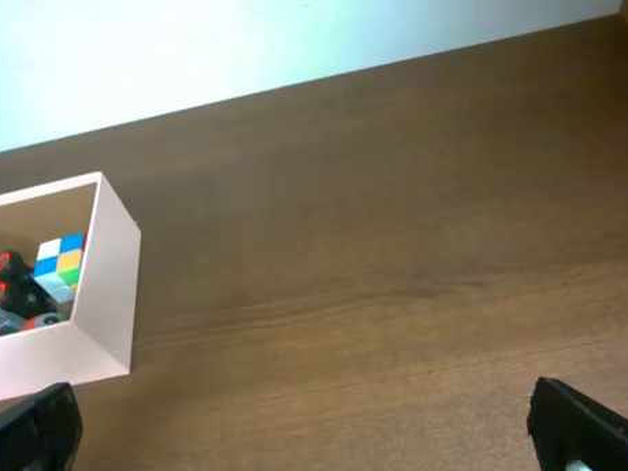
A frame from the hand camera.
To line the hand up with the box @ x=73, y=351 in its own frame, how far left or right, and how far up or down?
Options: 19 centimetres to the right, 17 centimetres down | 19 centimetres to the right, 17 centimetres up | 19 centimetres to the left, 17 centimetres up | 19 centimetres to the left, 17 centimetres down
19 centimetres to the left, 17 centimetres down
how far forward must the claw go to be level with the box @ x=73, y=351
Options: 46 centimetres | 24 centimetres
24 centimetres
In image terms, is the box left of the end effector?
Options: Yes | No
Yes
